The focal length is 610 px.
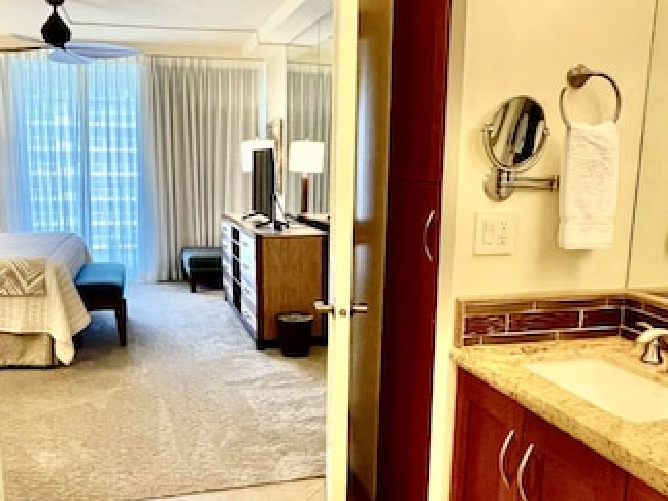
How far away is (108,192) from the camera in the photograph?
6.68 meters

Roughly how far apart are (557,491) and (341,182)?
989 millimetres

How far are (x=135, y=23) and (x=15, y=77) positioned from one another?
151 centimetres

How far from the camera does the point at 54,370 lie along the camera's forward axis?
3.86m

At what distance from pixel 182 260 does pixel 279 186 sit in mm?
1587

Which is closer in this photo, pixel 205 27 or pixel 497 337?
pixel 497 337

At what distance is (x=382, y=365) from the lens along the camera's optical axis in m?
2.28

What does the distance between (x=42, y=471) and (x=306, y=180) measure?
338cm

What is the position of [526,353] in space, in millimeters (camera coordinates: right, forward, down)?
(527, 1699, 288)

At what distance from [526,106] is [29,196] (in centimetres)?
612

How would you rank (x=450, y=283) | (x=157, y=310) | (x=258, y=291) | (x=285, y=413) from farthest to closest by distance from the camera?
(x=157, y=310) → (x=258, y=291) → (x=285, y=413) → (x=450, y=283)

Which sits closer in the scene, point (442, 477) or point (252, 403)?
point (442, 477)

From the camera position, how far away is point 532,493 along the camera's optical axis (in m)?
1.43

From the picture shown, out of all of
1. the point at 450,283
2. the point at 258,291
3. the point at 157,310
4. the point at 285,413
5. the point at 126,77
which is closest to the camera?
the point at 450,283

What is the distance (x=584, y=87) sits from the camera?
5.76 ft

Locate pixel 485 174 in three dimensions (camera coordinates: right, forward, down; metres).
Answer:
(0.41, 1.69, -0.20)

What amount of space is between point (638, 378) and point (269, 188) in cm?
435

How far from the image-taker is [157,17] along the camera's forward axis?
18.6ft

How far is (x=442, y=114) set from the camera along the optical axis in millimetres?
1751

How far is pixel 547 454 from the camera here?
4.50 ft

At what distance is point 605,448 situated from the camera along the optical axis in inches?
45.6

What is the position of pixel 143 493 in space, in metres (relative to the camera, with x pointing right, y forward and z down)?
(-0.80, 2.48, 1.02)
